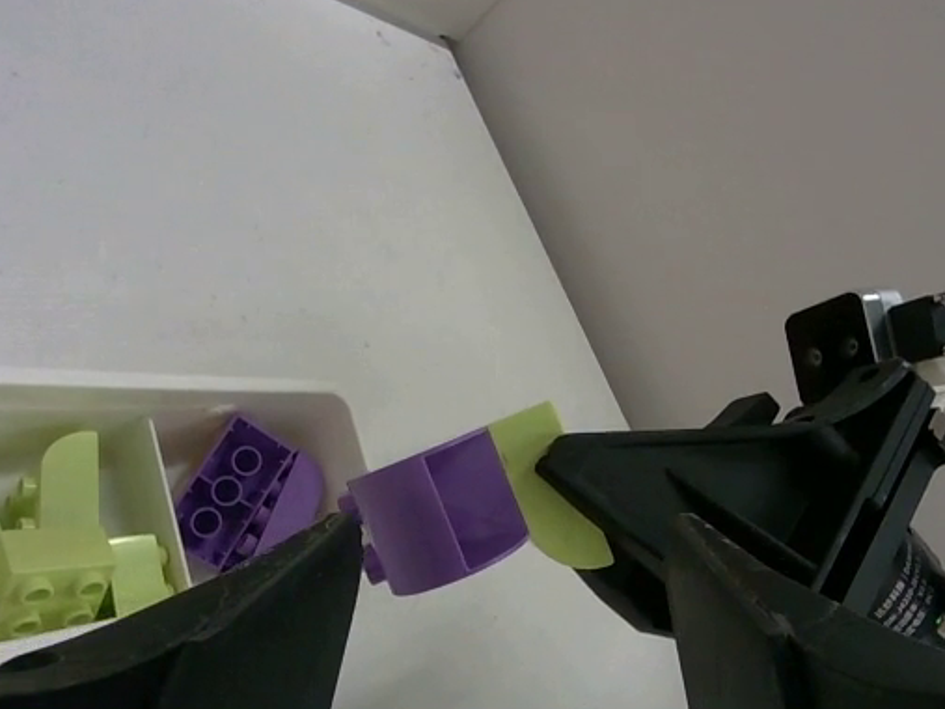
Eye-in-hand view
the purple brick lateral side relative to the gripper = Left
the purple block left or right of hand = Left
lateral move to align with the tray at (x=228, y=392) = 0.13 m to the left
tool tip to the purple brick along axis = 0.11 m
the tray forward offset from the fingertips along the gripper's axis = 0.13 m
